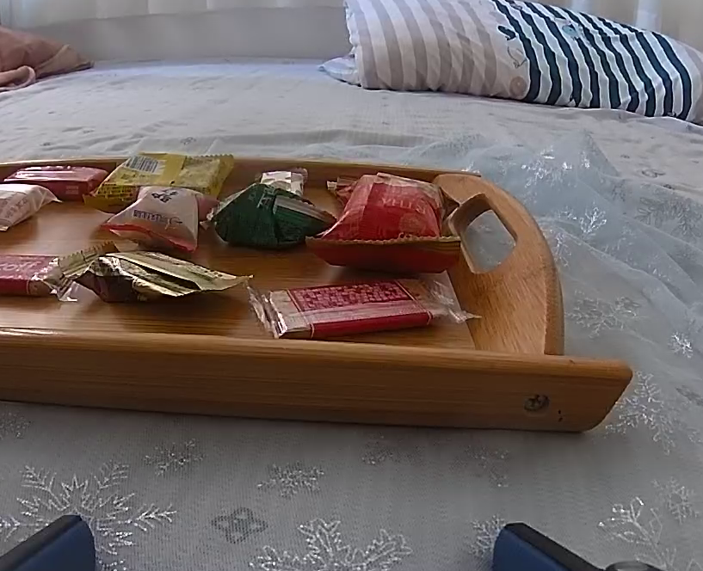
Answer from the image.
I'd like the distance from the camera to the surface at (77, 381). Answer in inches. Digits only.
7
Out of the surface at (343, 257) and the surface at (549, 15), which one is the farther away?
surface at (549, 15)
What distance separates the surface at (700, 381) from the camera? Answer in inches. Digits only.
9
